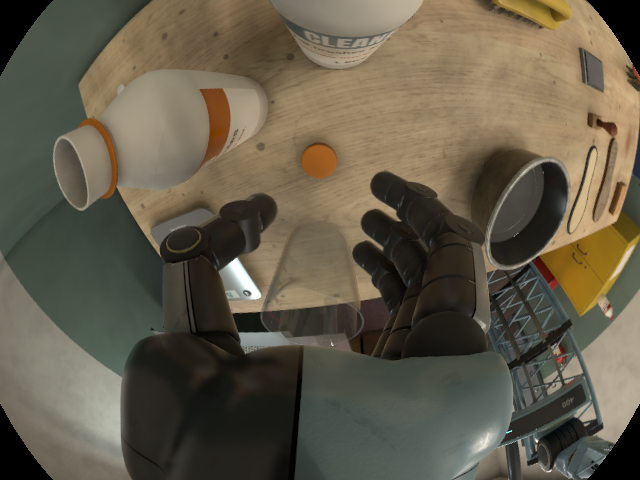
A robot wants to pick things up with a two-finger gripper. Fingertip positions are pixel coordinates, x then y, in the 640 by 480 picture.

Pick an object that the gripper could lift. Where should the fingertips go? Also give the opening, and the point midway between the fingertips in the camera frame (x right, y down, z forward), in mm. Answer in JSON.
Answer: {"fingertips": [[294, 155], [343, 162]], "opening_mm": 64, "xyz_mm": [-1, -102, 260]}

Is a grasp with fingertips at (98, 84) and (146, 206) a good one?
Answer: Yes

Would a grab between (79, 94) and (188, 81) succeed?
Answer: No

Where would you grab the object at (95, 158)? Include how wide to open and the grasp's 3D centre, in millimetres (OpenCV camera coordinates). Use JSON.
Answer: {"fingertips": [[107, 95], [141, 190]], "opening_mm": 57, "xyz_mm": [-99, -49, 68]}

